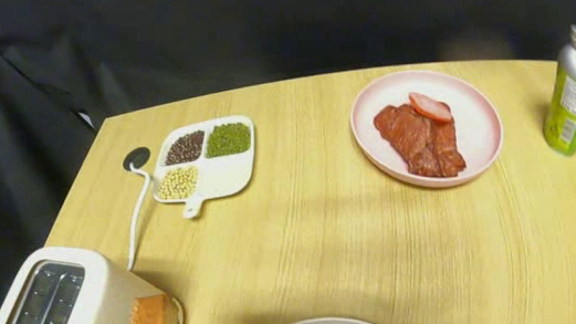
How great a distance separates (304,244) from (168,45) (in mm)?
603

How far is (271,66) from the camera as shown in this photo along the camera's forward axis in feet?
2.468

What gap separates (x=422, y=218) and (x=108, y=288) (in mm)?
334

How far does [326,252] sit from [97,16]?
28.84 inches

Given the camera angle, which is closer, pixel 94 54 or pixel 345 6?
pixel 345 6

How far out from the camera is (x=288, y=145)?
0.523 m

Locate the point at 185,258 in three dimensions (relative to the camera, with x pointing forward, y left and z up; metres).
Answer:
(0.430, 0.126, -0.140)

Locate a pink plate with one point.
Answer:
[463, 114]

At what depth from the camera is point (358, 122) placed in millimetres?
491

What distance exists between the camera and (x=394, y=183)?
435 mm

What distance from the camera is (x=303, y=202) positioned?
17.66 inches

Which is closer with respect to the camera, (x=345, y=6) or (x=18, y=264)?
(x=345, y=6)

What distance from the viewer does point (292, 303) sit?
0.362m

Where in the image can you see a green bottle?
[572,92]

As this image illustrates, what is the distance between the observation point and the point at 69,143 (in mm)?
901

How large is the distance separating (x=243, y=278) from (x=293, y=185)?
0.149 meters

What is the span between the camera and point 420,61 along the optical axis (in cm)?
63.7

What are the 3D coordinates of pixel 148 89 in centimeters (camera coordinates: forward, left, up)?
(90.4, 35.7, 23.2)
